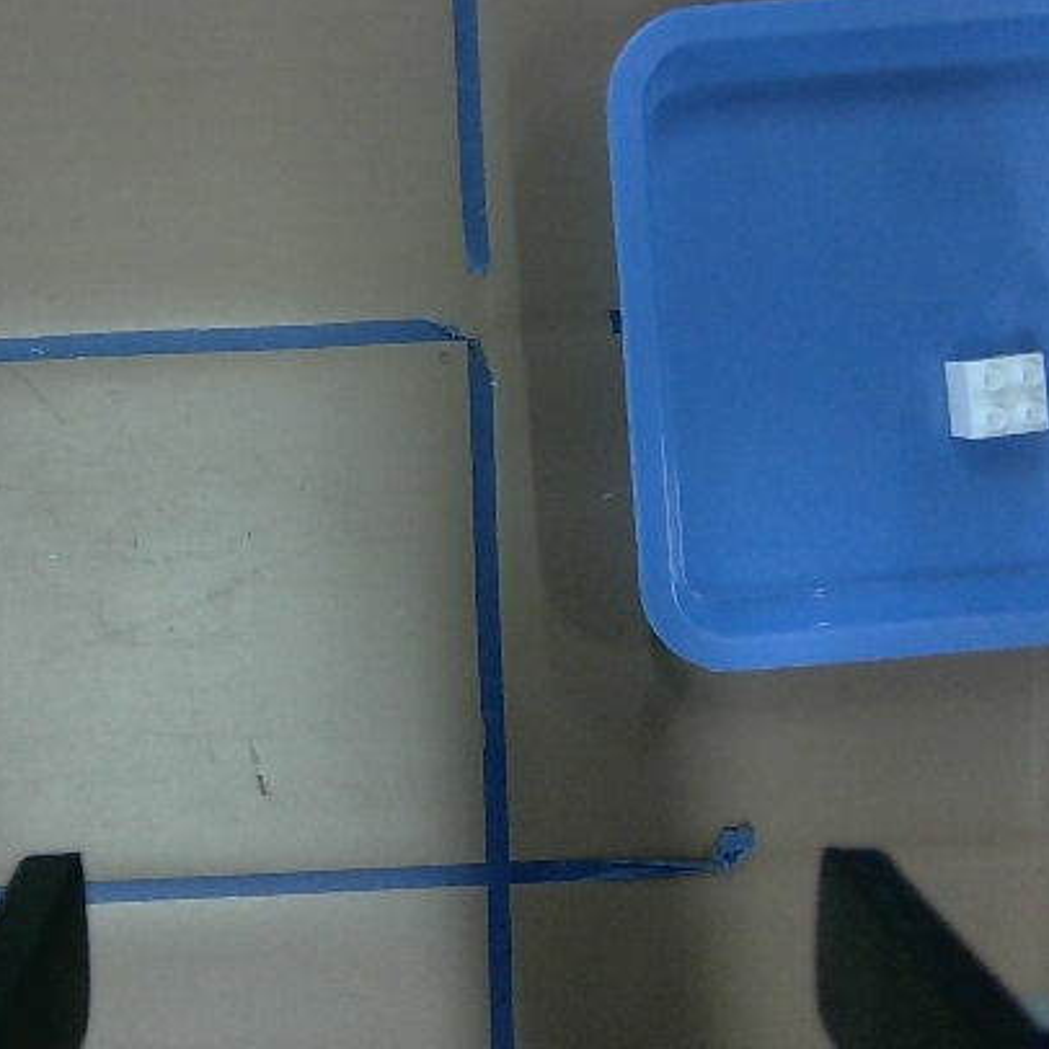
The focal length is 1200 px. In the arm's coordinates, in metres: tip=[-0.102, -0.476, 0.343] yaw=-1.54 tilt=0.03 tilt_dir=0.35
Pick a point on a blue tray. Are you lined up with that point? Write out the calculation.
Blue tray: at (879, 189)
Where the gripper would land: (403, 503)
Error right in the image ≈ 0.199 m
Error up in the image ≈ 0.130 m
Image right, in the arm's axes = (cos(yaw), sin(yaw)) = (cos(-1.54), sin(-1.54)) = (0.031, -1.000)
Image up, in the arm's axes = (-sin(yaw), cos(yaw)) = (1.000, 0.031)
Move = error right × image right + error up × image up = 0.199 × (0.031, -1.000) + 0.130 × (1.000, 0.031) = (0.136, -0.195) m
New position = tip + move = (-0.102, -0.476) + (0.136, -0.195) = (0.034, -0.671) m
Length of the move = √(0.136² + (-0.195)²) = 0.238 m
Lined up (within 0.02 m)? 0.238 ≥ 0.02, so no
